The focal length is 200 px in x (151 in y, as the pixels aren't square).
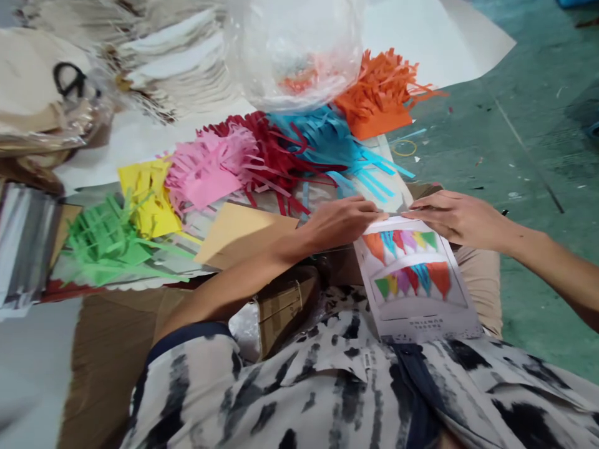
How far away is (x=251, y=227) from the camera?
417mm

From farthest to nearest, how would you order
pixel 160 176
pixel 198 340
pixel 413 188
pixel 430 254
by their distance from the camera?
pixel 413 188 → pixel 160 176 → pixel 430 254 → pixel 198 340

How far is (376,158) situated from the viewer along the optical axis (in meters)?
0.36

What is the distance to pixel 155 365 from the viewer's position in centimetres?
22.7

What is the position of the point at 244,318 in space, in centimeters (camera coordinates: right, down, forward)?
(-21.4, 50.4, 84.1)

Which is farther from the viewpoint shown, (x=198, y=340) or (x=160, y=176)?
(x=160, y=176)

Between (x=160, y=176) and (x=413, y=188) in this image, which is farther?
(x=413, y=188)

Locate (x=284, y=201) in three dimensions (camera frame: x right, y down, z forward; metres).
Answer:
(-0.027, -0.060, 0.404)

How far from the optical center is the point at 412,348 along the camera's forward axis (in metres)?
0.24

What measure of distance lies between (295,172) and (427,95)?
313 millimetres

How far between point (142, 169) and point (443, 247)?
0.66m

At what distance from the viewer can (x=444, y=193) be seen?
0.27 metres

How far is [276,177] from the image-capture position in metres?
0.40

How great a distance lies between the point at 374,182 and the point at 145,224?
19.88 inches

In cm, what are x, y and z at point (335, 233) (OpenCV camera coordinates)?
(5.1, 1.6, 27.0)

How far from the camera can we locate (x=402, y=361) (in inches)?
8.46

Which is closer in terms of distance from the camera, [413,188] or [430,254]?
[430,254]

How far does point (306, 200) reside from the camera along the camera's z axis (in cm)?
39.4

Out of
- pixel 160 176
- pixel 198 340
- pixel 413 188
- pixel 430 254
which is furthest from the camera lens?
pixel 413 188

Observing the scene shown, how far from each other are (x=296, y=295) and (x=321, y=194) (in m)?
0.49

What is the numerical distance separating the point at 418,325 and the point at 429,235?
183mm

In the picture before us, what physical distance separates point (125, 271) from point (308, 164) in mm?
474

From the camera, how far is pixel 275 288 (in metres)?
0.58
